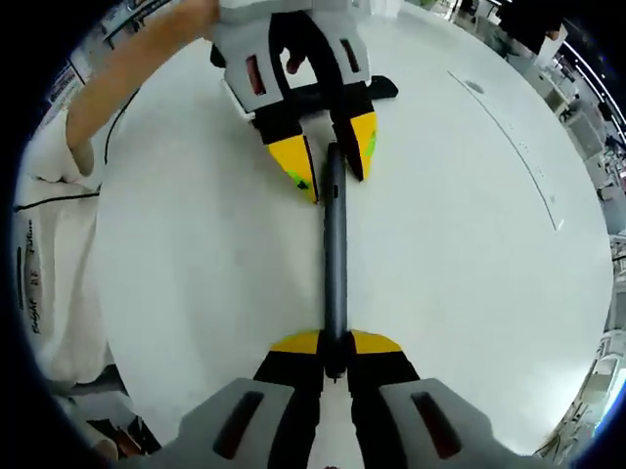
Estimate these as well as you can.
<question>Where along the depth axis is the point at (201, 249), counting from the camera?</question>
<answer>0.135 metres</answer>
<question>Report the depth difference of the point at (360, 193) with respect to the point at (289, 314).</question>
<answer>0.022 metres</answer>
<question>Find the distance between the point at (382, 302) and the camera.</question>
<answer>0.127 metres</answer>
<question>Camera distance of the point at (342, 243)?</question>
<answer>0.125 metres</answer>
<question>Is the point at (424, 240) at less than 0.1 metres from the camera?</question>
<answer>no</answer>
<question>Could you estimate how far the point at (338, 399) is from the camera?</question>
<answer>0.109 metres</answer>
